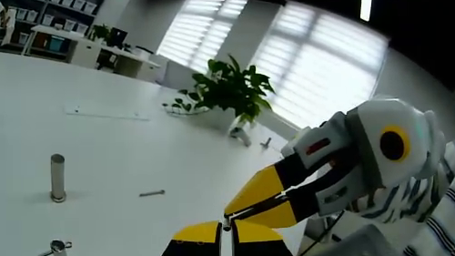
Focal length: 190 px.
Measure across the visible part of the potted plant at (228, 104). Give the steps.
Physical span ≈ 37.0 cm
Edge pixels: (196, 73), (246, 121)
Span in the image = √((246 − 196)² + (121 − 73)²) = 69 px
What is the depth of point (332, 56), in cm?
210.3
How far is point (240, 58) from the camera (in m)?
2.781
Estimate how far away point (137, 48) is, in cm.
327.6
